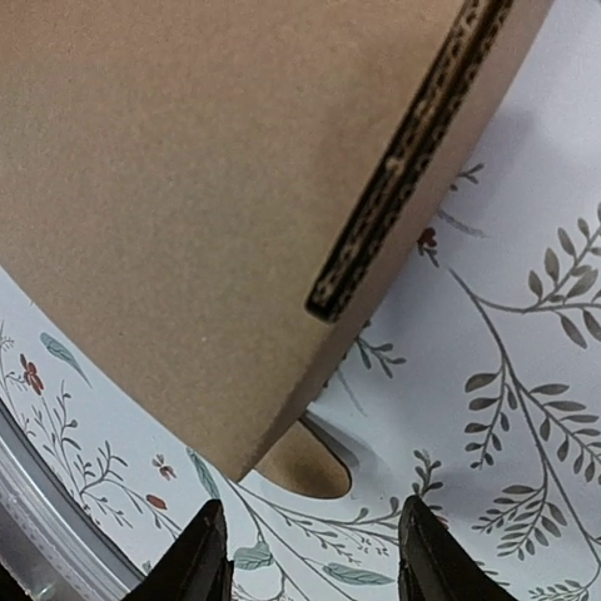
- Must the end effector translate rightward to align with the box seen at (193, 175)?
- No.
